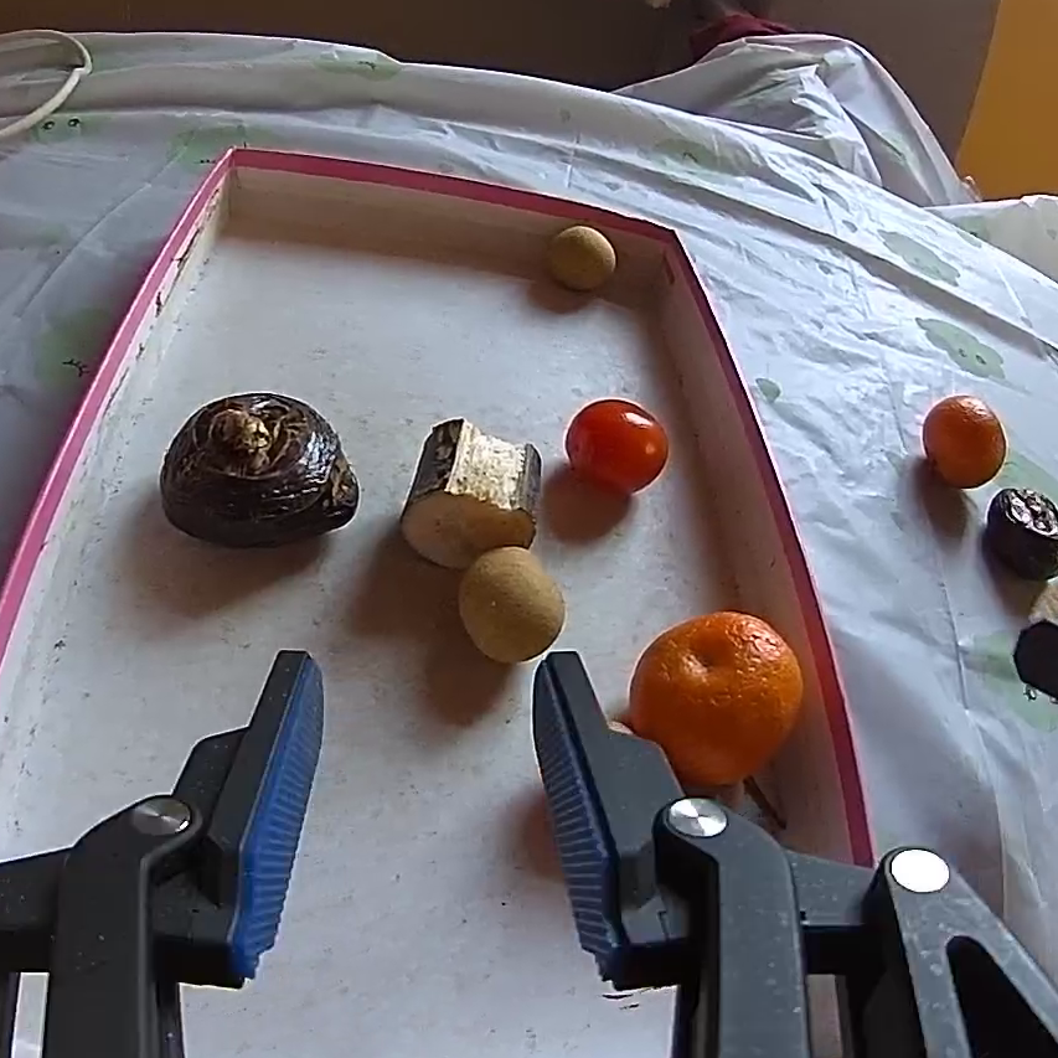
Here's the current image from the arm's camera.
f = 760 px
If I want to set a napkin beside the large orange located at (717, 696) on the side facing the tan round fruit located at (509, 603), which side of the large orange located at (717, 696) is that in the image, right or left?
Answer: Left.
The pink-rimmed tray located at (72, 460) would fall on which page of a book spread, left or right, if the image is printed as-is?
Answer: Left.
